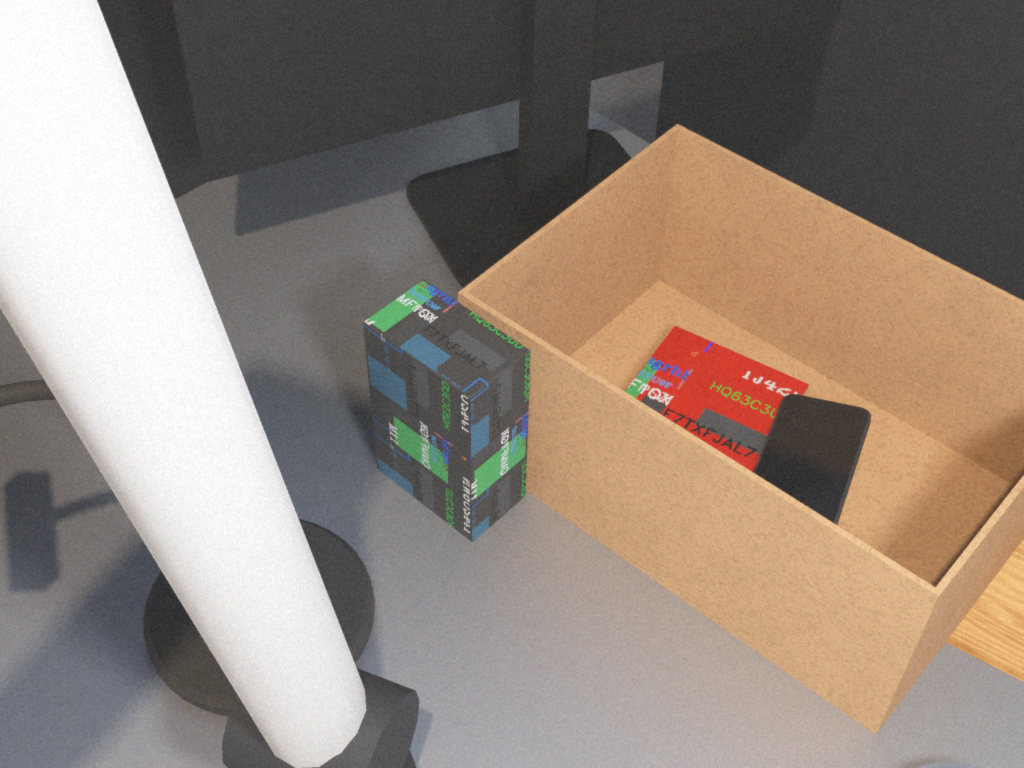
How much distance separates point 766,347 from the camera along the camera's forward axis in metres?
1.15

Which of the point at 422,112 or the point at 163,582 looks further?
the point at 422,112

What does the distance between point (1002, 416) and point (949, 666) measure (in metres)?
0.20

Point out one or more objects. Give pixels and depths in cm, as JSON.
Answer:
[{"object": "box", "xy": [448, 407], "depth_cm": 91.8}, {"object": "phone", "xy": [814, 451], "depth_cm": 103.3}]

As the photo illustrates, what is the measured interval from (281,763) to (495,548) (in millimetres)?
291

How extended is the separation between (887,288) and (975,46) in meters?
0.54

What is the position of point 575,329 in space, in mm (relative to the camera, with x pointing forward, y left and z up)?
(1119, -53, 45)

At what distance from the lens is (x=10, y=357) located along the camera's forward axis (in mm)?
1132

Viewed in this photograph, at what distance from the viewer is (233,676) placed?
25.55 inches

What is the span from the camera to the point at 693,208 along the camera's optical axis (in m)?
1.12

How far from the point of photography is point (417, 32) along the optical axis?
3.481 feet

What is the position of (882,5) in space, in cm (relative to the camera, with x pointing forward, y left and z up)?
(148.9, -41.0, 41.9)

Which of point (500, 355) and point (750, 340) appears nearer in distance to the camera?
point (500, 355)

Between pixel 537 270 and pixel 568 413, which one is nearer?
pixel 568 413

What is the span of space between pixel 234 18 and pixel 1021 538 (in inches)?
27.47

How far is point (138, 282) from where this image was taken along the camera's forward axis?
40.0 cm

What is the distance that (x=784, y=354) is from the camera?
3.748ft

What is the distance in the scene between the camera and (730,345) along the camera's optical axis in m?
1.15
